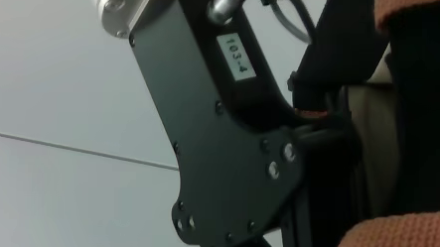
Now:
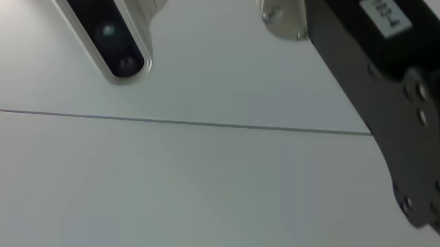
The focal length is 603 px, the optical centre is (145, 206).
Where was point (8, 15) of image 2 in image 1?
out of view
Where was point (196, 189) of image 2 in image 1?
[11, 198]
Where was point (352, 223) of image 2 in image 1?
[158, 245]
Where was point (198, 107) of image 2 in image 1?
[23, 114]
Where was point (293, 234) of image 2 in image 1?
out of view
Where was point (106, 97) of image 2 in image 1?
out of view
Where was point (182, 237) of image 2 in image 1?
out of view
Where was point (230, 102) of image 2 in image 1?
[57, 113]
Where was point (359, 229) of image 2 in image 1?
out of view
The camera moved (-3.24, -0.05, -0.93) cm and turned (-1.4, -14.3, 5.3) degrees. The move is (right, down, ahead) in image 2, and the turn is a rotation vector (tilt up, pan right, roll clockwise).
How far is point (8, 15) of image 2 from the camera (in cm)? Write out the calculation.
Same point in image 1: out of view, so can't triangulate
Depth ≈ 84.9 cm
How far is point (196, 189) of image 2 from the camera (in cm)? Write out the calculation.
Same point in image 1: (11, 198)
Lens distortion: small
Corrected for the turn = (11, 198) rotated by (1.4, 14.3, -5.3) degrees = (163, 189)
Shift in x = 163 - 196 = -33 px
Pixels from centre = 163 - 145 = 18 px
Depth = (focal length · move right - pixels from centre · move ahead) / shift = (603 · (-3.24) - 18 · (-0.93)) / (-33) = (-1953.72 - (-16.74)) / (-33) = -1936.98 / (-33) = 58.7 cm
